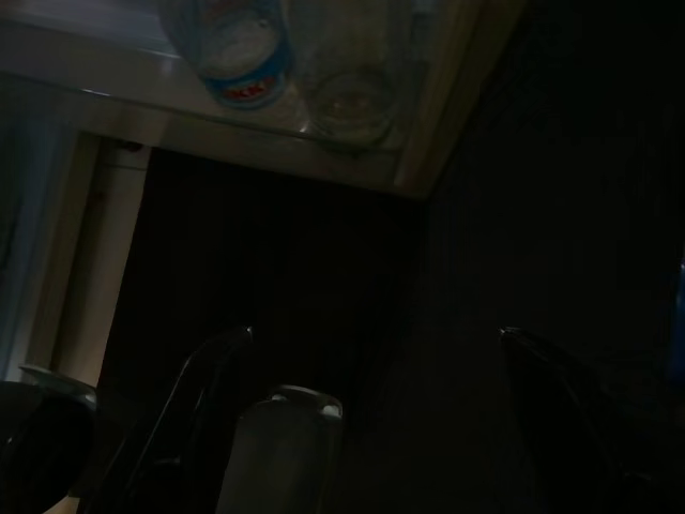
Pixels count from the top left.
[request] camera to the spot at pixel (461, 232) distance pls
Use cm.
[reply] Close to 36.3cm.
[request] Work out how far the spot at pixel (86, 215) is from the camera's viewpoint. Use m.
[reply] About 0.411m.
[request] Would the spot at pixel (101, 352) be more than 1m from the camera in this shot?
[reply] no
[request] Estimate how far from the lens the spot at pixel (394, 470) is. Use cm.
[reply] Roughly 34.3cm from the viewpoint.
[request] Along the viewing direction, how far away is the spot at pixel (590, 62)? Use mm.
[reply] Depth: 377mm.
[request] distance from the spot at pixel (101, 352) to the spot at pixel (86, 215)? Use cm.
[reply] Looks like 13.0cm.
